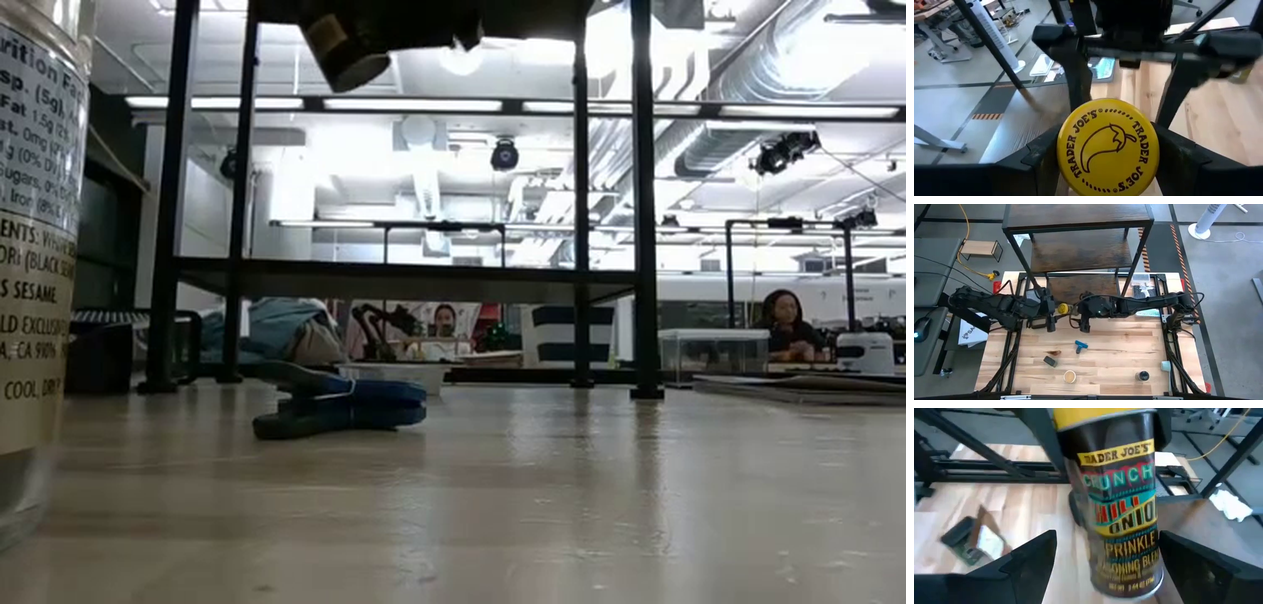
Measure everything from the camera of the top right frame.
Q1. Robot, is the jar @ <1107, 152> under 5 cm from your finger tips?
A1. yes

